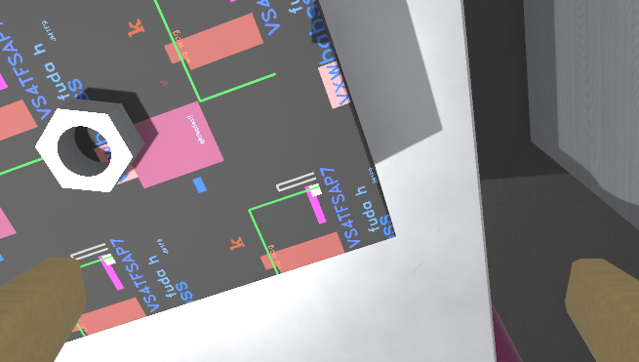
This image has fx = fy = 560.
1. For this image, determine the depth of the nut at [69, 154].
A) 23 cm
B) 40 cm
A
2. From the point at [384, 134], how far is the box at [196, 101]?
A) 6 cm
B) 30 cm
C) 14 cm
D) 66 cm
C
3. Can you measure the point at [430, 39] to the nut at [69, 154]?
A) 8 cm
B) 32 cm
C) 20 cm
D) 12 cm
C
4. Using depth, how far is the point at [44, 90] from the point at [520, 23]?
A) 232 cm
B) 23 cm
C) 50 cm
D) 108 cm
D
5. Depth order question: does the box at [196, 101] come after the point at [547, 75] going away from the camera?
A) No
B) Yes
A
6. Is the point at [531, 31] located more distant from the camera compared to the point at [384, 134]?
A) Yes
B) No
A
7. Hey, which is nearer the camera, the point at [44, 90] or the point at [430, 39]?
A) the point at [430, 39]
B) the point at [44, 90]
B
